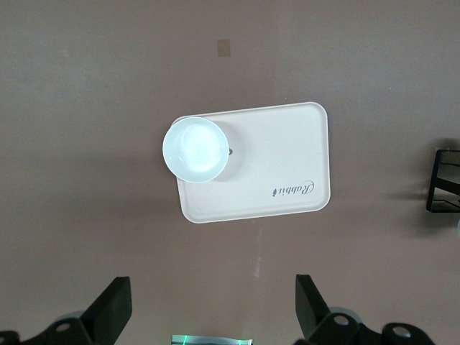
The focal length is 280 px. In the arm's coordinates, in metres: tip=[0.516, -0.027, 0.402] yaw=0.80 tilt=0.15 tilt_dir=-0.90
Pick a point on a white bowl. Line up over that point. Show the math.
White bowl: pixel (195, 144)
Where the gripper would land: (231, 158)
Offset right in the image ≈ -0.066 m
Offset up in the image ≈ 0.033 m
Image right, in the arm's axes = (cos(yaw), sin(yaw)) = (cos(0.80), sin(0.80)) = (0.697, 0.717)
Image up, in the arm's axes = (-sin(yaw), cos(yaw)) = (-0.717, 0.697)
Move = offset right × image right + offset up × image up = -0.066 × (0.697, 0.717) + 0.033 × (-0.717, 0.697) = (-0.070, -0.024) m
Goal = tip + move = (0.516, -0.027) + (-0.070, -0.024) = (0.446, -0.051) m
Length of the move = √((-0.070)² + (-0.024)²) = 0.074 m
Lined up to begin with (within 0.02 m)? 0.074 ≥ 0.02, so no
